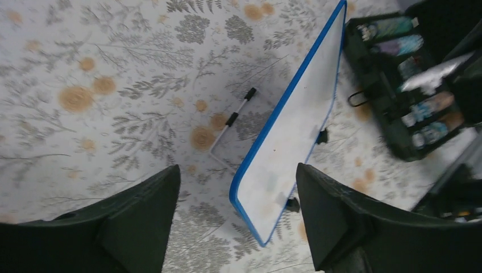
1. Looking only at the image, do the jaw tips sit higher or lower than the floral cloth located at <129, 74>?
lower
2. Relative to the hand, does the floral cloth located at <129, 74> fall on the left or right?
left
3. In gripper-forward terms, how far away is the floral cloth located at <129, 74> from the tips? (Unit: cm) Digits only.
23.0
